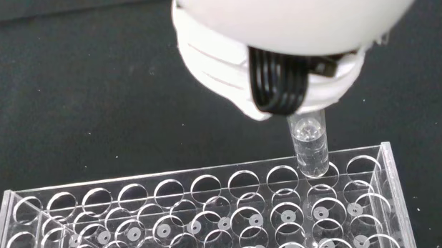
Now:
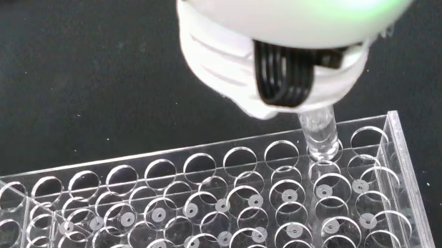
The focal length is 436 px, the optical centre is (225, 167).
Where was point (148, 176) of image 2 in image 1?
[157, 194]
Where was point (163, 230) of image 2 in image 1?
[169, 246]
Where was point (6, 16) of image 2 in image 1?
[22, 36]
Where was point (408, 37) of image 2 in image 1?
[402, 71]
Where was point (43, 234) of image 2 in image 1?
[53, 246]
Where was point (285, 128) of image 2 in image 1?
[286, 154]
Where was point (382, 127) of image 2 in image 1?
[375, 156]
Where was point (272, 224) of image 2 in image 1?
[272, 243]
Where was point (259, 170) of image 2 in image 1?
[261, 192]
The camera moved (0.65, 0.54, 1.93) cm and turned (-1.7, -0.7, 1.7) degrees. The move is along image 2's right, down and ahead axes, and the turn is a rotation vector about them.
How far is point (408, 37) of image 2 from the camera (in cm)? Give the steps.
In image 1: (402, 71)
Lens distortion: small
With the camera's turn undone = (402, 71) rotated by (1.7, 0.7, -1.7) degrees = (406, 51)
Disparity in y = 51 − 37 = 14 px
Pixels from centre = 51 − 167 = -116 px
Depth = (focal length × move down − pixels from centre × move ahead) / disparity = (436 × 0.54 − (-116) × 1.93) / 14 = (235.44 − (-223.88)) / 14 = 459.32 / 14 = 32.8 cm
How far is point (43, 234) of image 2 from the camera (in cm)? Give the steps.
In image 1: (53, 246)
Lens distortion: small
With the camera's turn undone = (53, 246) rotated by (1.7, 0.7, -1.7) degrees = (62, 237)
Disparity in x = 62 − 43 = 19 px
Pixels from centre = 62 − 225 = -163 px
Depth = (focal length × move right − pixels from centre × move ahead) / disparity = (436 × 0.65 − (-163) × 1.93) / 19 = (283.4 − (-314.59)) / 19 = 597.99 / 19 = 31.5 cm
